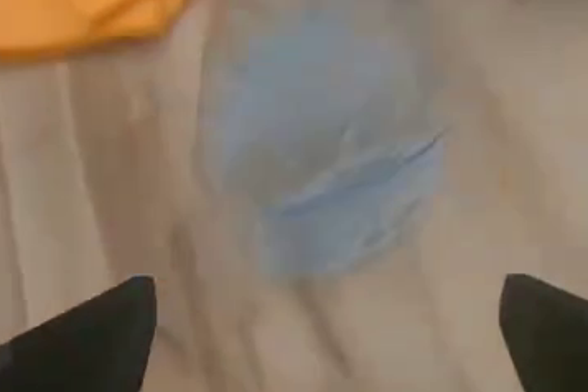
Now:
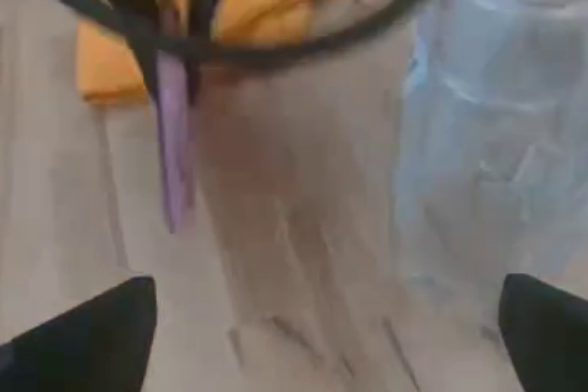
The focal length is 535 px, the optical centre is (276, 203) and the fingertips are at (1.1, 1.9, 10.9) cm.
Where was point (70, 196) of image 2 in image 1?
out of view
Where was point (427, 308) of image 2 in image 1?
[275, 308]
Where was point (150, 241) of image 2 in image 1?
[41, 236]
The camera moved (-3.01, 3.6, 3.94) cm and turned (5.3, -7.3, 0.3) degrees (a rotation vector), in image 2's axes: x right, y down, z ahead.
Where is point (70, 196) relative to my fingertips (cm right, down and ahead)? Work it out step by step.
In image 1: out of view, so can't triangulate
Depth ≈ 30.3 cm
Right of the camera = (x - centre x) · depth / focal length = (70 - 276) · 30.3 / 535 = -11.7 cm
Down from the camera = (y - centre y) · depth / focal length = (196 - 203) · 30.3 / 535 = -0.4 cm
Offset = (right, down, depth) - fingertips = (-11.7, -0.4, 30.3) - (1.1, 1.9, 10.9) = (-12.8, -2.3, 19.4) cm
Between the fingers? no
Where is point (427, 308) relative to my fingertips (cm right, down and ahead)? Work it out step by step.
In image 1: (275, 308)
Lens distortion: small
Without the rotation = (275, 308) rotated by (-5.3, 7.3, -0.3) degrees = (345, 361)
Disparity in x = 345 - 427 = -82 px
Pixels from centre = 345 - 276 = 69 px
Depth = (focal length · move right - pixels from centre · move ahead) / disparity = (535 · (-3.01) - 69 · 3.94) / (-82) = (-1610.35 - 271.86) / (-82) = -1882.21 / (-82) = 23.0 cm
Right of the camera = (x - centre x) · depth / focal length = (427 - 276) · 23.0 / 535 = 6.5 cm
Down from the camera = (y - centre y) · depth / focal length = (308 - 203) · 23.0 / 535 = 4.5 cm
Offset = (right, down, depth) - fingertips = (6.5, 4.5, 23.0) - (1.1, 1.9, 10.9) = (5.4, 2.6, 12.1) cm
Between the fingers? no
